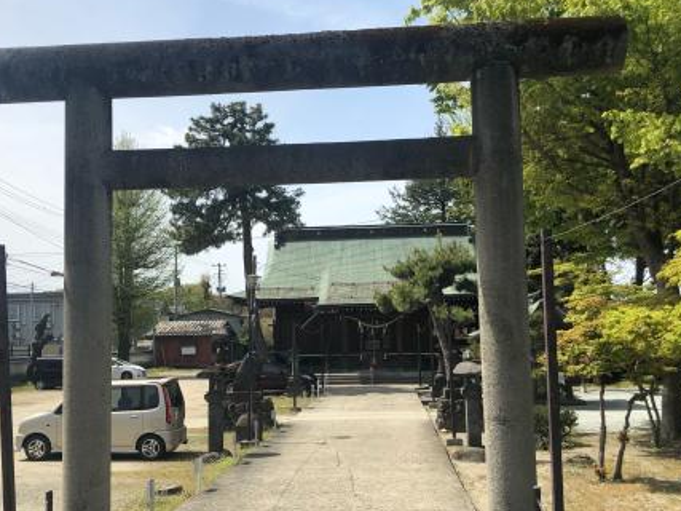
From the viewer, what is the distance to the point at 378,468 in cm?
1419

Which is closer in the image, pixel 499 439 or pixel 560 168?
pixel 499 439

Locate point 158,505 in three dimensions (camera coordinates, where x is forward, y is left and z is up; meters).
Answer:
(11.12, 2.73, -3.75)

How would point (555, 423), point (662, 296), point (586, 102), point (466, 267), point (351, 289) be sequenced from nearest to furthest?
point (555, 423) → point (662, 296) → point (586, 102) → point (466, 267) → point (351, 289)

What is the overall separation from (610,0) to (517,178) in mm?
8929

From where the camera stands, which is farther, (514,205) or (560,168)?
(560,168)

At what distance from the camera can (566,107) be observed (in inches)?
634

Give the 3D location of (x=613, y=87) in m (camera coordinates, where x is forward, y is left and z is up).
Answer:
(15.64, -5.54, 3.41)

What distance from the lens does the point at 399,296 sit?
1044 inches

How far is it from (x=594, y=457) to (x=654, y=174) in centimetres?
621

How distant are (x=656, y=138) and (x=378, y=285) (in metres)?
22.2

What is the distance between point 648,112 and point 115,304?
40.7 metres

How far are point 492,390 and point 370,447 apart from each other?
9715 millimetres

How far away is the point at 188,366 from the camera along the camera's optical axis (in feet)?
190

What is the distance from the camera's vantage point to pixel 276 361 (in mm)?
33858

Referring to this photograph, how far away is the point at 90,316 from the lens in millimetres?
7892

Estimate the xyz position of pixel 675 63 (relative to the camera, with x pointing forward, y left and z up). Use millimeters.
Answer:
(14940, -6474, 3708)

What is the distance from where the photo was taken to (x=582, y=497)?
39.6ft

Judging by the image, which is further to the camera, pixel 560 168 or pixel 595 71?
pixel 560 168

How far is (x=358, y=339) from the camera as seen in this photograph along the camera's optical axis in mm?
36779

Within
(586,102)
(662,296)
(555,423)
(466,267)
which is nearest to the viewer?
(555,423)

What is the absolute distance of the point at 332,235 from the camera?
42.3m

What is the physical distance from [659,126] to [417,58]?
7931 millimetres
